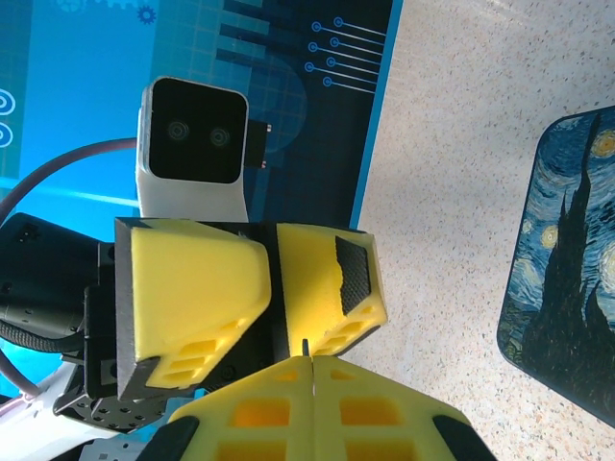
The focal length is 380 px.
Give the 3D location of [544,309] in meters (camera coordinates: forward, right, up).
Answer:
(0.180, 0.114, -0.036)

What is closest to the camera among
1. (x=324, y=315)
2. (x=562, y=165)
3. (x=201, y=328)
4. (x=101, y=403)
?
(x=201, y=328)

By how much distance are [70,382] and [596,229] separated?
338 millimetres

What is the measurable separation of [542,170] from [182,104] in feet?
0.590

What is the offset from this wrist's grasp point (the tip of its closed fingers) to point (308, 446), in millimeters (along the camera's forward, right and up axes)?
(-37, -1, 3)

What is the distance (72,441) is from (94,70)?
0.596m

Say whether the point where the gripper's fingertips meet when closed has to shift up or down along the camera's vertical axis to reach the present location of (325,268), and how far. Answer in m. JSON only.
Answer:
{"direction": "up", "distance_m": 0.023}

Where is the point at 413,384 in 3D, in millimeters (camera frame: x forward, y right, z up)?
(420, 117, -169)

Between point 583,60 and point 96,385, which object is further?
point 583,60

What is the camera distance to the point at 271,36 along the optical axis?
68.5 centimetres

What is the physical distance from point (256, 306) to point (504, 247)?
29.0 centimetres

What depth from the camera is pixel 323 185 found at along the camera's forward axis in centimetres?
74.9

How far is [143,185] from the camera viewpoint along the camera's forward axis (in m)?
0.160

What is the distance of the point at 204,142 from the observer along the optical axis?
16.6 centimetres

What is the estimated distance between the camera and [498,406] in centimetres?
29.5

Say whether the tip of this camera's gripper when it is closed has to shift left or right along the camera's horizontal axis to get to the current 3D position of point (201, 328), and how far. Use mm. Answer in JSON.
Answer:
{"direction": "left", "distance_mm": 26}

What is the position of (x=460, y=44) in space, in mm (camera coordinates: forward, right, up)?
(436, 178, 222)

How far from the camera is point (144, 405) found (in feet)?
0.783

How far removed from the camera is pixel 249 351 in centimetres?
15.9

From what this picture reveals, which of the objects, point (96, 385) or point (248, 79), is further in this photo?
point (248, 79)

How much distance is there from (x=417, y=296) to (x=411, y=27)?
42.4 centimetres

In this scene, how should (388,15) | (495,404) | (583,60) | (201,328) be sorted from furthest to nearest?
(388,15), (495,404), (583,60), (201,328)

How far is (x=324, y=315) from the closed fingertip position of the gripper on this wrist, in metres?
0.034

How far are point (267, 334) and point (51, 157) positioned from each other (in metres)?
0.674

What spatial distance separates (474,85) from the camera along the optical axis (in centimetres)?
39.6

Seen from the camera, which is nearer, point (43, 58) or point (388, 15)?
point (43, 58)

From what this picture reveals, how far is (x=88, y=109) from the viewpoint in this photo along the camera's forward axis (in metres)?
0.650
